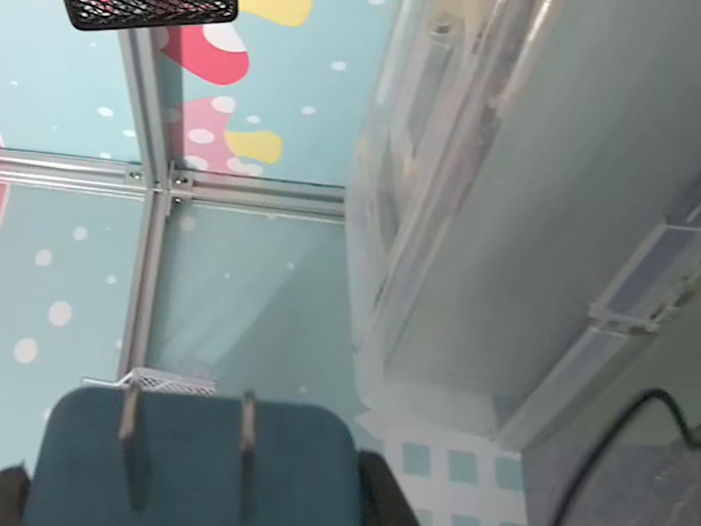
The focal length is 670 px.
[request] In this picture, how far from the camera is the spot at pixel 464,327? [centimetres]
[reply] Approx. 44.6 cm.
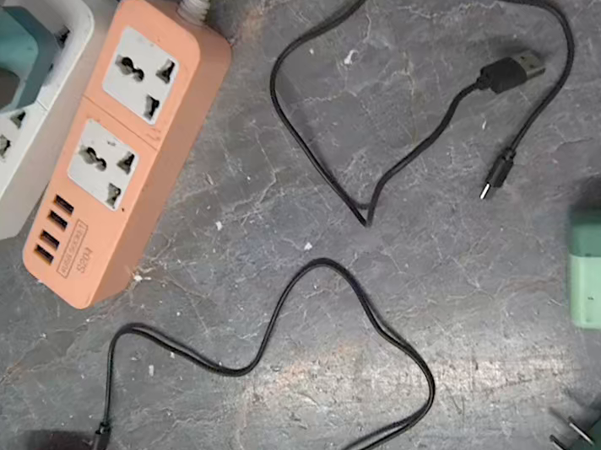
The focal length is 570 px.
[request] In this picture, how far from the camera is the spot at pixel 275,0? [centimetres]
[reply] Approx. 28.7 cm.
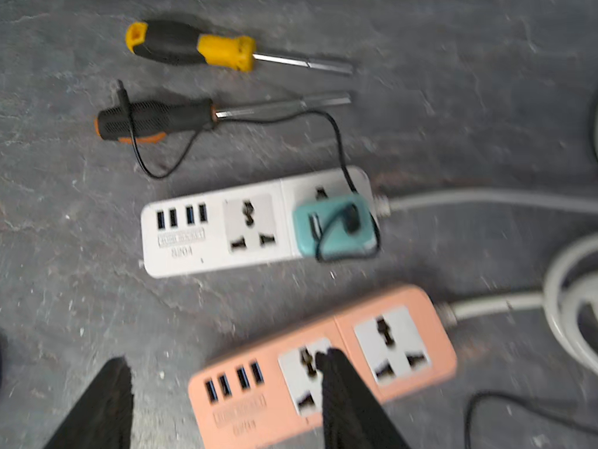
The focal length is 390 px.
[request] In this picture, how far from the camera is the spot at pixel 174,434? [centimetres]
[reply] Approx. 28.3 cm.
